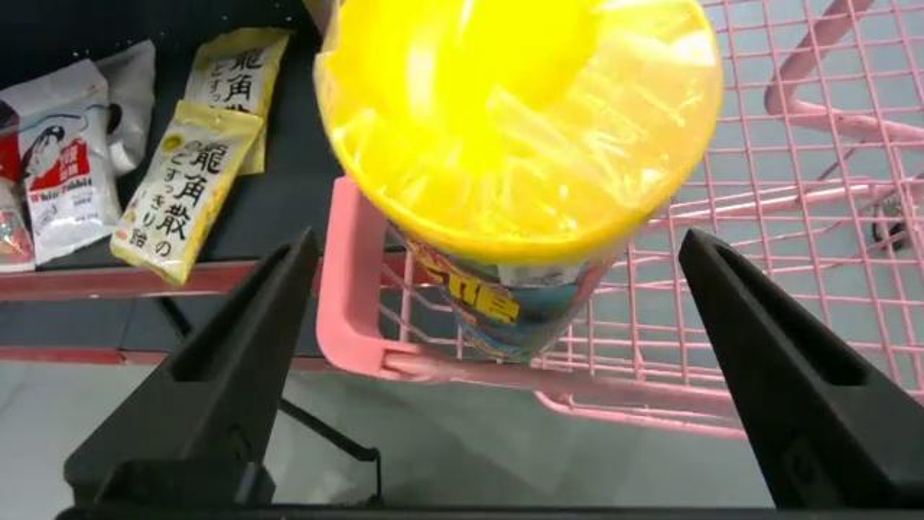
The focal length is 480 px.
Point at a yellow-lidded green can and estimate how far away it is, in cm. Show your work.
Location: (520, 145)
Opposite edges: (354, 179), (683, 179)
Span in the image = 683 - 354 = 329 px
True span: about 5.0 cm
Distance = focal length * true span / span in the image = 480 * 5.0 / 329 = 7.3 cm
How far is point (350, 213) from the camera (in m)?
0.184
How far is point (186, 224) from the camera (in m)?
0.470
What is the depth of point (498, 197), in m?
0.071
